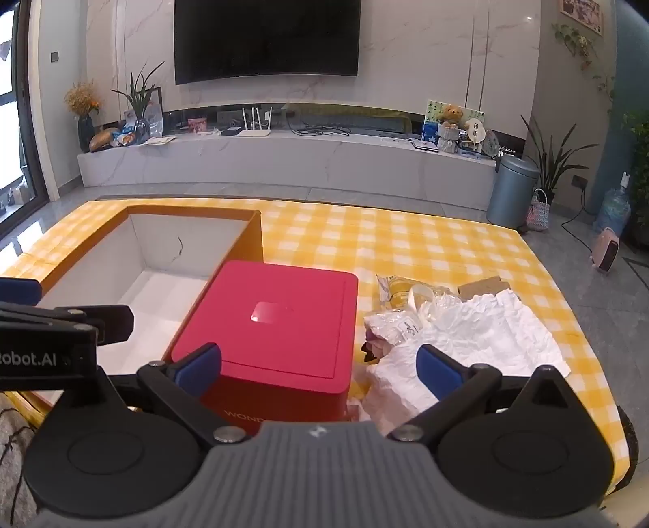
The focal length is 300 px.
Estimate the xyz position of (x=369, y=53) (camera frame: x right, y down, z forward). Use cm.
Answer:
(29.5, -131.9, 146.2)

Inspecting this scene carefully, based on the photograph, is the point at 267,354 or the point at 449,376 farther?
the point at 267,354

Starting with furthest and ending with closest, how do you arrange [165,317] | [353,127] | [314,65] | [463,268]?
[353,127] → [314,65] → [463,268] → [165,317]

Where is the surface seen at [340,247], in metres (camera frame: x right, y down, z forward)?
(0.033, -0.043, 0.502)

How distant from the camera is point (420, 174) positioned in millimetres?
1638

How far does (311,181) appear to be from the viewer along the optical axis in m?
1.769

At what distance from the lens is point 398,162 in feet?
5.329

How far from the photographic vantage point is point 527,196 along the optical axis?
136.2 centimetres

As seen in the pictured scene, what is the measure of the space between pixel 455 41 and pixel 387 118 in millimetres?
717

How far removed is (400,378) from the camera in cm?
23.8

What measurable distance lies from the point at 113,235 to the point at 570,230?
244.9 cm

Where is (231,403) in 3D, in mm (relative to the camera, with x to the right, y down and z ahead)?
(-64, 93, 197)

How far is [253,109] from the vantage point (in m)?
1.722

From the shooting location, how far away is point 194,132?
6.156ft

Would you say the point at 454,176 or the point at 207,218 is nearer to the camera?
the point at 207,218

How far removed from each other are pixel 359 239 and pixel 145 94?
211.9 cm

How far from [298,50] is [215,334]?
71.56 inches

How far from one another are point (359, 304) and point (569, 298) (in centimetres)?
125.4

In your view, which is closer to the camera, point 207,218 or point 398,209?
point 207,218

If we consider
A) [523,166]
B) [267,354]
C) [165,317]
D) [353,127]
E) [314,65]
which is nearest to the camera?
[267,354]

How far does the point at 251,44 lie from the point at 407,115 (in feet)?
3.529

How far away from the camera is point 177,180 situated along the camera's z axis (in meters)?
1.871

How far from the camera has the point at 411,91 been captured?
1.564m
